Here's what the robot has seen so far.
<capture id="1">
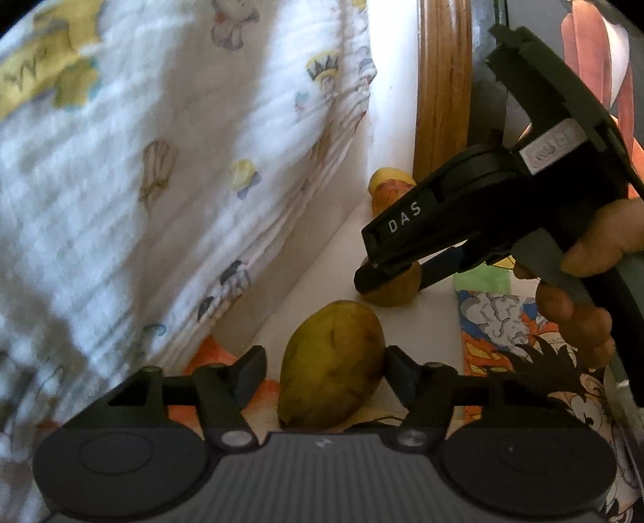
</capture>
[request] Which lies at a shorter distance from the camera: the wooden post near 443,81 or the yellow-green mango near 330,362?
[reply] yellow-green mango
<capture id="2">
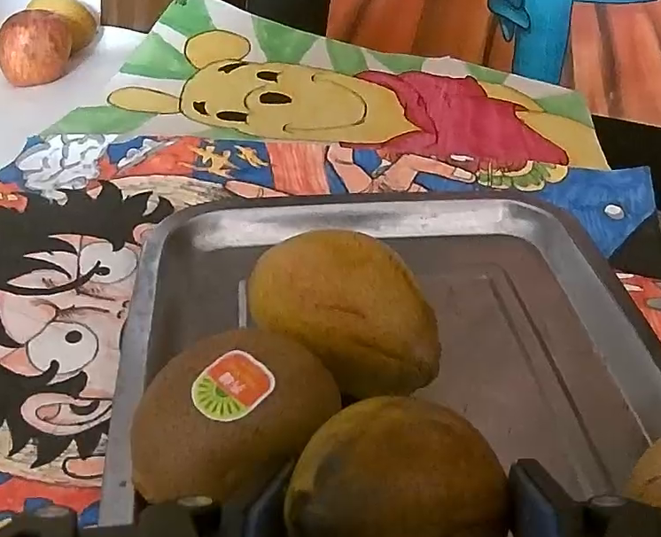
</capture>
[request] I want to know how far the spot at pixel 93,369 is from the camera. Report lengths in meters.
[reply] 0.229
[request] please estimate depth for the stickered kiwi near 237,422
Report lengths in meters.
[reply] 0.160
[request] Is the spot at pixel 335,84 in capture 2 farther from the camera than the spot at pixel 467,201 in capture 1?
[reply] Yes
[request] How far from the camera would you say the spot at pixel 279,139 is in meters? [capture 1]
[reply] 0.134
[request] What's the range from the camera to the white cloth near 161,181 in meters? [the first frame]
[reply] 0.078
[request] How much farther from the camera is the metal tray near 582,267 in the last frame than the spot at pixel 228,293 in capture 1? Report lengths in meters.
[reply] 0.150
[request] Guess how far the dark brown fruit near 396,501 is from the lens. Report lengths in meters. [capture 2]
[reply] 0.117
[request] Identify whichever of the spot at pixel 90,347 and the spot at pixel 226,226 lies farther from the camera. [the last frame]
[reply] spot at pixel 226,226
